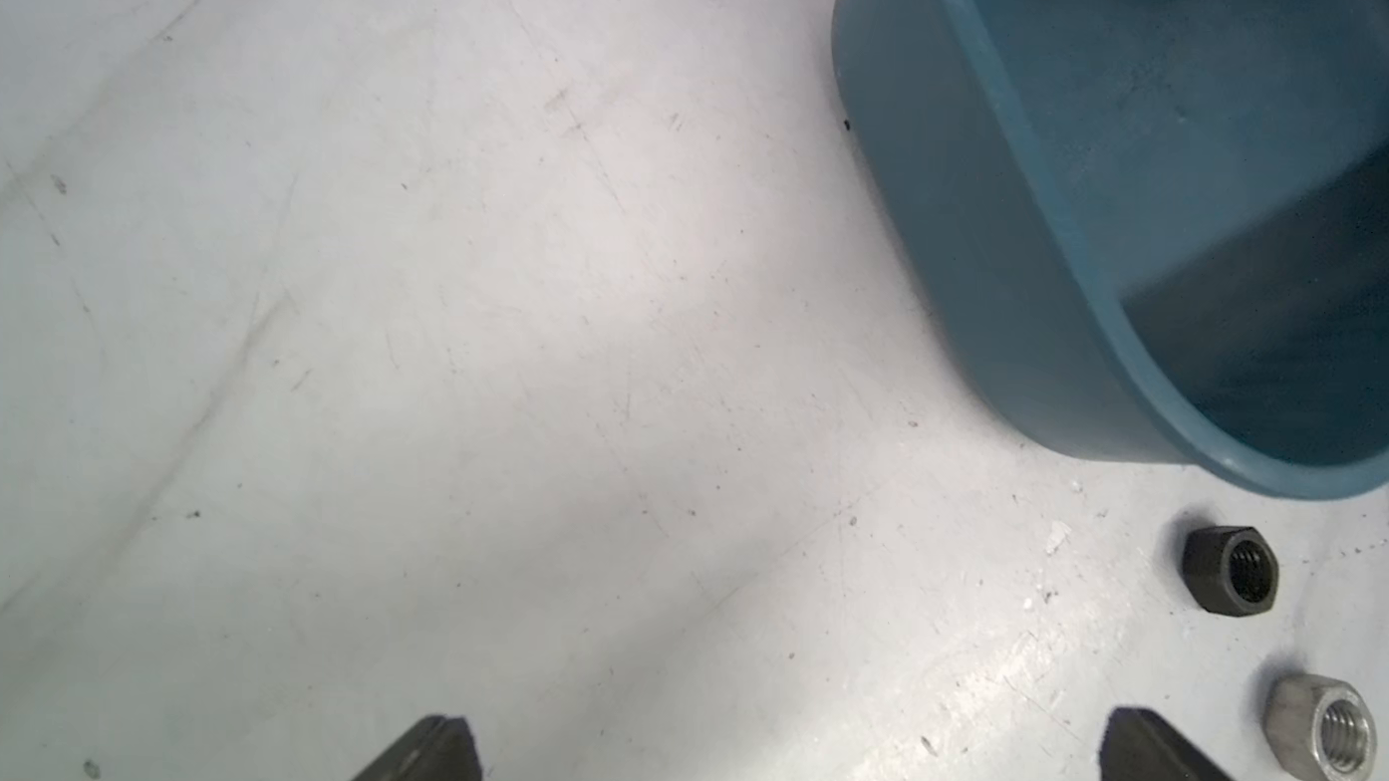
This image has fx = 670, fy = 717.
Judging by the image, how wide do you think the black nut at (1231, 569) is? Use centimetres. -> 2.6 cm.
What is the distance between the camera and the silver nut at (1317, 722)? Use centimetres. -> 17.7 cm.
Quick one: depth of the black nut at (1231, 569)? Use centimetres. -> 18.8 cm.
